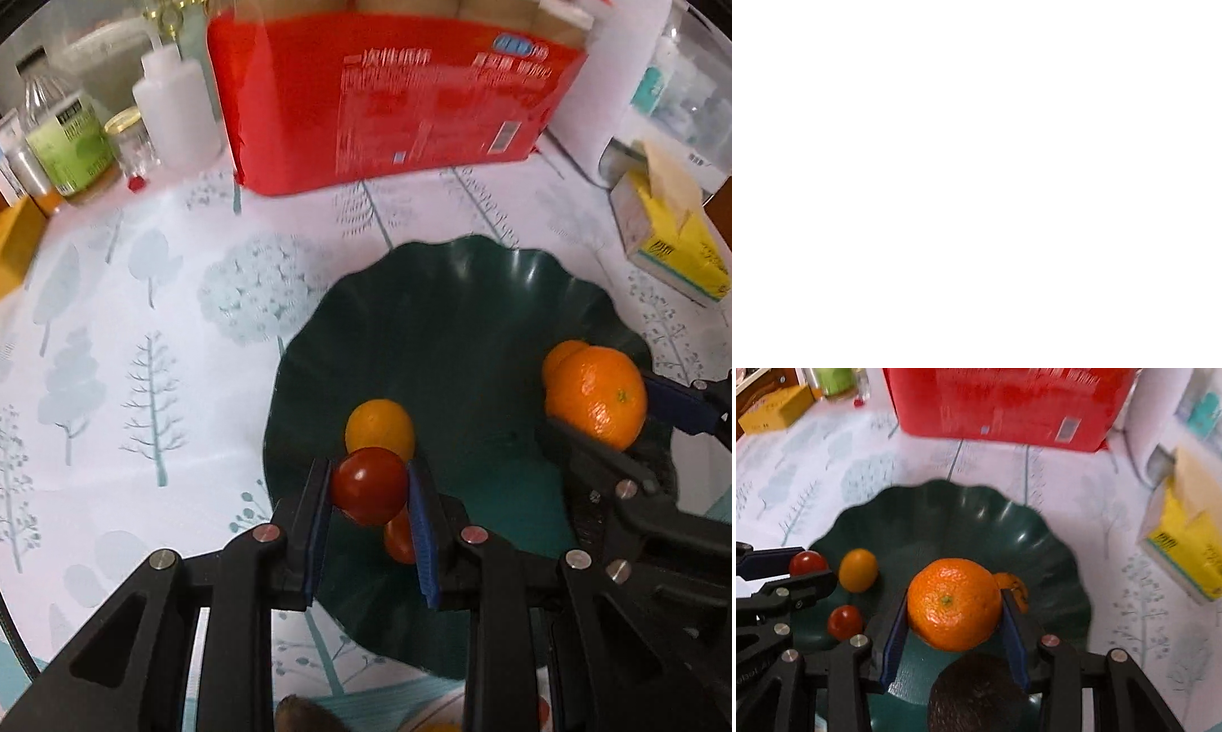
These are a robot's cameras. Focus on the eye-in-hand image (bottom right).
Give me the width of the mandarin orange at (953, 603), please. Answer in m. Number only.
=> 0.044
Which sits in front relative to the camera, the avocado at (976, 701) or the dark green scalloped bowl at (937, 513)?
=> avocado
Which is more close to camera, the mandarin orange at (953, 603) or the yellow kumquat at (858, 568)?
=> mandarin orange
